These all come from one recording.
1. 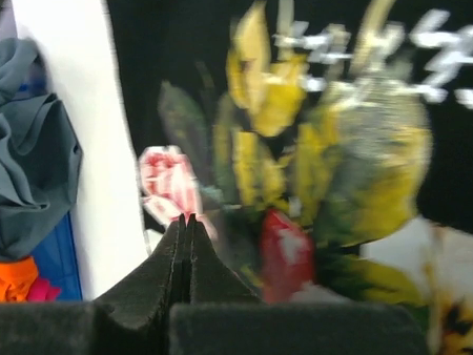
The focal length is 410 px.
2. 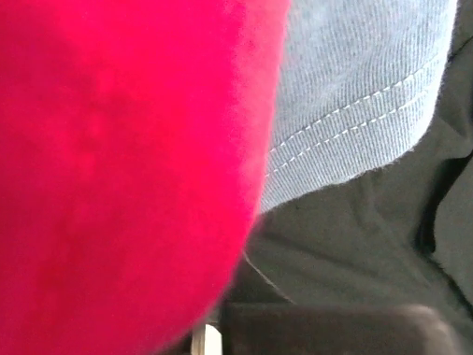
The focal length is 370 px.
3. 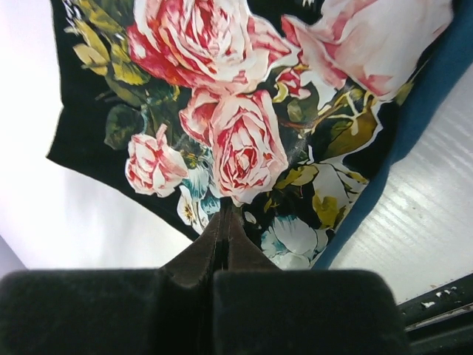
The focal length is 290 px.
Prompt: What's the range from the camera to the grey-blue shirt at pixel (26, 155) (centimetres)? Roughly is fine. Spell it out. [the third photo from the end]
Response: Forty-five centimetres

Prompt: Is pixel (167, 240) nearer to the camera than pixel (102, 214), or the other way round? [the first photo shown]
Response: Pixel (167, 240)

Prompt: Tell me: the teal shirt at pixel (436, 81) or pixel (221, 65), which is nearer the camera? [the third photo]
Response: The teal shirt at pixel (436, 81)

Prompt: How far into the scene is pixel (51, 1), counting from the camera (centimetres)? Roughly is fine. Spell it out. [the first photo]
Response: Forty centimetres

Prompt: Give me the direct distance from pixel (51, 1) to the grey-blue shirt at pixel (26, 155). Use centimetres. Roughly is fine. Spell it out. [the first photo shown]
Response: Seventeen centimetres

